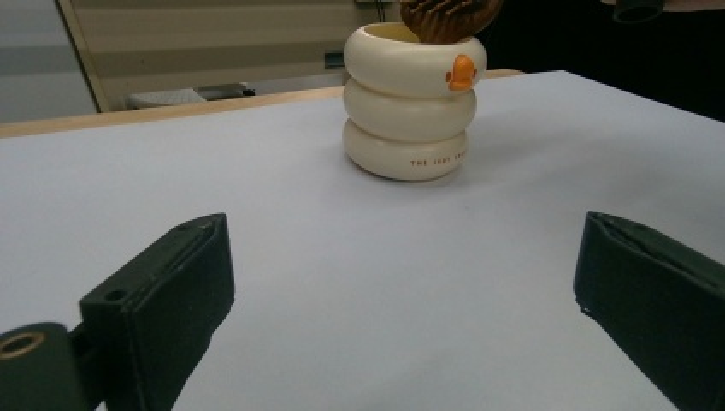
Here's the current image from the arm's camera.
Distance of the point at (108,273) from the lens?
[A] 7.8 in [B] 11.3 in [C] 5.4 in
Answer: A
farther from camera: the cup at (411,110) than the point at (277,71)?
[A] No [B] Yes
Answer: A
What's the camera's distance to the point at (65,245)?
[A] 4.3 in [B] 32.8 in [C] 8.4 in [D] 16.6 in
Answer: C
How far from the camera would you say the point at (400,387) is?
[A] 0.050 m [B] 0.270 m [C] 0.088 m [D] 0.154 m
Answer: D
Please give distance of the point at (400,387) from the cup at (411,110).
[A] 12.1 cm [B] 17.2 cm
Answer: B
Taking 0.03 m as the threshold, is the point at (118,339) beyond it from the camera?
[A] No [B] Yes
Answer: B
